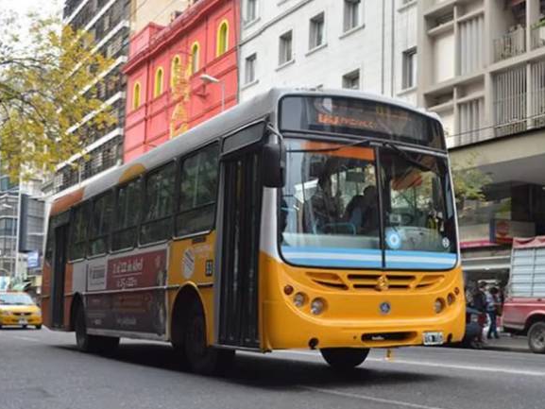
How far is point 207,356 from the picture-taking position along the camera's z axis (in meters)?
10.2

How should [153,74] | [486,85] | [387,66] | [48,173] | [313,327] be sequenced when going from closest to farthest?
[313,327], [48,173], [486,85], [387,66], [153,74]

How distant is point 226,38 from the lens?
138 ft

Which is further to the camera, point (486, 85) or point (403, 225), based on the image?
point (486, 85)

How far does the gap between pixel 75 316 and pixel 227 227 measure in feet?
23.8

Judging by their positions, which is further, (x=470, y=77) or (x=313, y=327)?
(x=470, y=77)

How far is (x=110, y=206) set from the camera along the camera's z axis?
13.8 meters

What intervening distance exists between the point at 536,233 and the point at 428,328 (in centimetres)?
1984

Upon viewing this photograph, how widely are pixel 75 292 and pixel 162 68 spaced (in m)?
34.5

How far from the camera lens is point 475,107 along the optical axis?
26325 mm

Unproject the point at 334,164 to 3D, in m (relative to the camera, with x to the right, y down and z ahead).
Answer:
(0.68, -0.44, 9.04)

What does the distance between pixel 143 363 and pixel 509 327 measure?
412 inches

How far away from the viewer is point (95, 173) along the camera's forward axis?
60975mm

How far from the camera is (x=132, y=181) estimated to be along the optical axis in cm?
1294

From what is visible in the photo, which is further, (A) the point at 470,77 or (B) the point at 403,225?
(A) the point at 470,77

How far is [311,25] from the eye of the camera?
34964mm

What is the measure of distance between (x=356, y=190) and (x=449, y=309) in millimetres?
1758

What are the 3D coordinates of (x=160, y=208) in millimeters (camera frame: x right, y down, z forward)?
(-1588, 53, 11661)

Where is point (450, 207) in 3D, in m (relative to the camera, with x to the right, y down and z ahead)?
(2.09, 0.03, 9.70)

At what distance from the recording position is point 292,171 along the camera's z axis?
8882mm

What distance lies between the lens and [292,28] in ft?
119

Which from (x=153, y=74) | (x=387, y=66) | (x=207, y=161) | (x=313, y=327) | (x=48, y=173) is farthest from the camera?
(x=153, y=74)

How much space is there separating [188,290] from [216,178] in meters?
1.55
